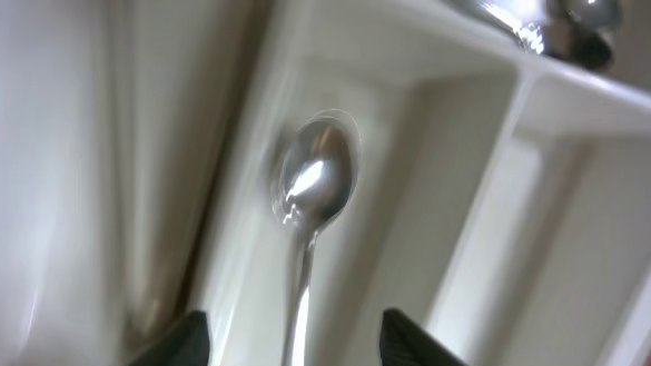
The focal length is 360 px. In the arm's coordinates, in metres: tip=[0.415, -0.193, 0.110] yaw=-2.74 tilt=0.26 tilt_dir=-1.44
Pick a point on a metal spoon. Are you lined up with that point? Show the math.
Metal spoon: pixel (314, 185)
Spot straight below the gripper: (281, 221)
Gap right in the picture ~ 0.018 m
Gap up in the picture ~ 0.020 m
Picture right, in the arm's axes = (cos(yaw), sin(yaw)) = (cos(-2.74), sin(-2.74)) = (-0.920, -0.391)
Picture up, in the arm's axes = (-sin(yaw), cos(yaw)) = (0.391, -0.920)
Move = gap right * picture right + gap up * picture up = 0.018 * (-0.920, -0.391) + 0.020 * (0.391, -0.920) = (-0.009, -0.025) m
Target = tip + move = (0.415, -0.193) + (-0.009, -0.025) = (0.406, -0.218) m
Distance to move = sqrt((-0.009)**2 + (-0.025)**2) = 0.027 m
Lined up (within 0.02 m)? 0.027 >= 0.02, so no
